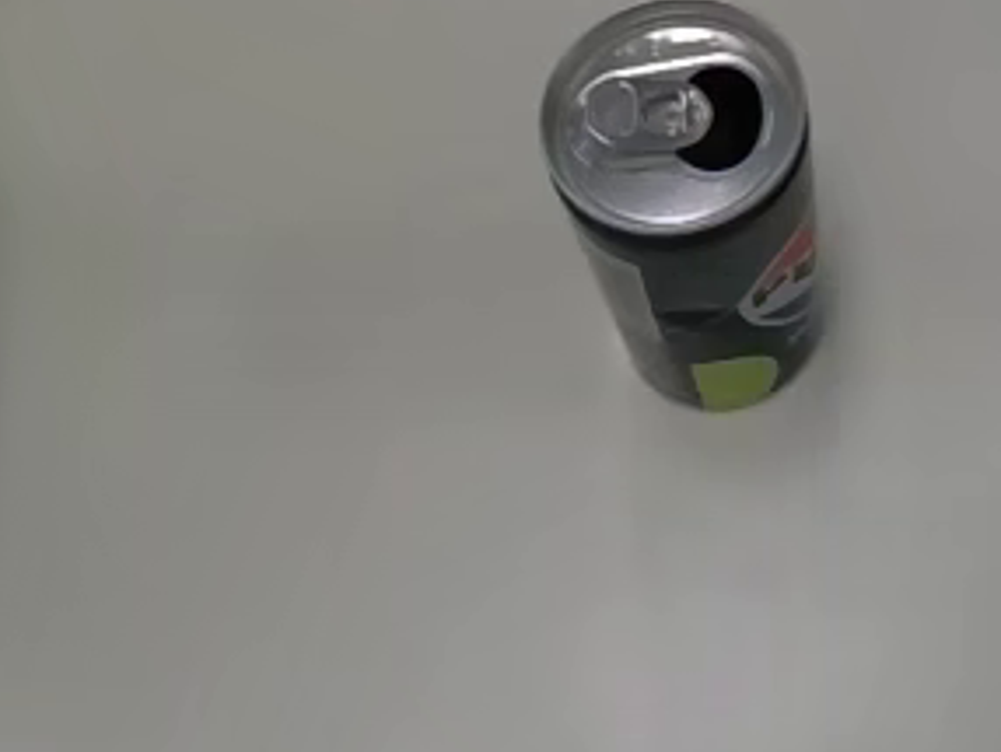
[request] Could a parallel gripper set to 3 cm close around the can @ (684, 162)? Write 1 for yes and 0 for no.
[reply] 0
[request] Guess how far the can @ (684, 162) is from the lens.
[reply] approximately 0.265 m
